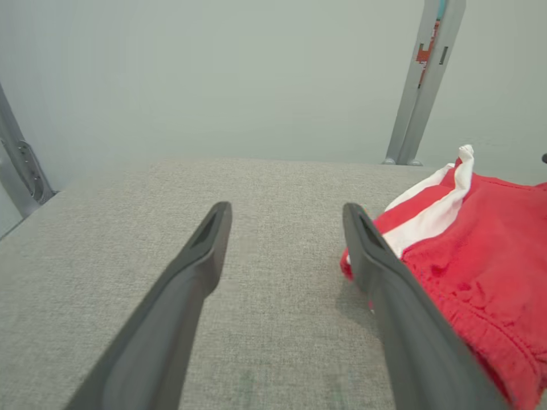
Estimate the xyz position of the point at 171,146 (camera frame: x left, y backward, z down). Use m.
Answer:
(0.262, -0.712, -0.152)

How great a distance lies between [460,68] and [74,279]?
0.745 meters

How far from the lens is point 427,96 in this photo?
0.611 metres

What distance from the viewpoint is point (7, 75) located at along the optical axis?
0.620 metres

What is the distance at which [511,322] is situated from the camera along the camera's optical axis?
140mm

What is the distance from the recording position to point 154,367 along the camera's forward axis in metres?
0.058

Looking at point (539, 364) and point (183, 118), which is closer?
point (539, 364)

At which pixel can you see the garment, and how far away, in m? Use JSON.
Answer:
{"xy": [503, 257], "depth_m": 0.181}

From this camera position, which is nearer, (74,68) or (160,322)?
(160,322)

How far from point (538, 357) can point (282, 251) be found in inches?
6.63

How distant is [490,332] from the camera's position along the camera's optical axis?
13.9 cm

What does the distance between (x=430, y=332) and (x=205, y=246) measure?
2.48 inches

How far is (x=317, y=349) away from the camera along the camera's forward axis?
0.177 m

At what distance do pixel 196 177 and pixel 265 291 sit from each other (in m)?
0.194

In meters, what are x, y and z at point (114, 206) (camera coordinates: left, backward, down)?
(0.174, -0.304, 0.002)

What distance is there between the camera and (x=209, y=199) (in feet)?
1.009

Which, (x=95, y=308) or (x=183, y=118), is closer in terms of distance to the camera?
(x=95, y=308)

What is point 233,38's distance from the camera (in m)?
0.563
